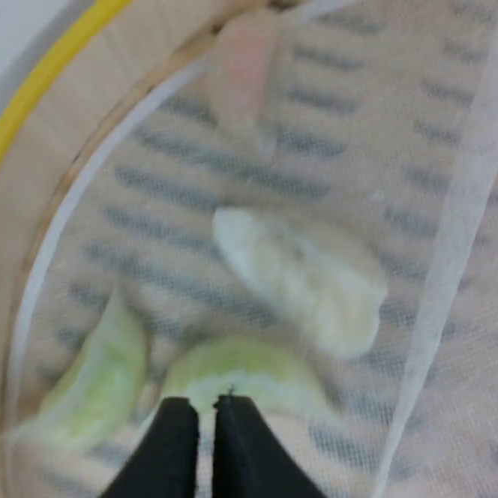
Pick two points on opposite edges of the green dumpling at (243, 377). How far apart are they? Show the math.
Actual span ≈ 4.6 cm
Edge pixels: (166, 375), (318, 380)
Span in the image = sqrt((318 - 166)^2 + (380 - 375)^2) = 152 px
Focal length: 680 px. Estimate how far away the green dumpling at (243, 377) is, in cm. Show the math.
Depth = focal length * actual span / span in the image = 680 * 4.6 / 152 = 20.6 cm
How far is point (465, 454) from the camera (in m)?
0.19
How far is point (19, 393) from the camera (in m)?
0.22
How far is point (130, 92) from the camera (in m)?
0.21
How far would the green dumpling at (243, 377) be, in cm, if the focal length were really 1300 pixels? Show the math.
Depth = focal length * actual span / span in the image = 1300 * 4.6 / 152 = 39.3 cm
